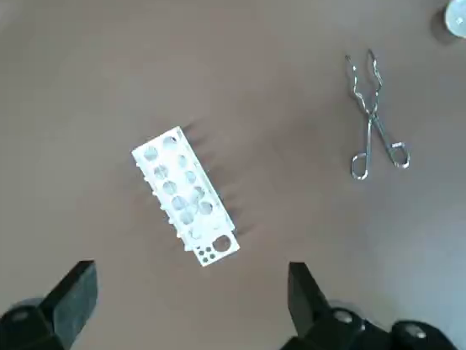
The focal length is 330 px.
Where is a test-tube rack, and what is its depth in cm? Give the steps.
Location: (185, 197)
Edge pixels: (154, 138), (221, 257)
Apparent span = sqrt((221 - 154)^2 + (257 - 138)^2) = 137 px
Physical span: about 21.9 cm
Distance = focal length * physical span / apparent span = 330 * 21.9 / 137 = 52.8 cm
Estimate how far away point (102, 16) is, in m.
0.564
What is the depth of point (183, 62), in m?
0.579
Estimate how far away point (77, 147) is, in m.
0.599
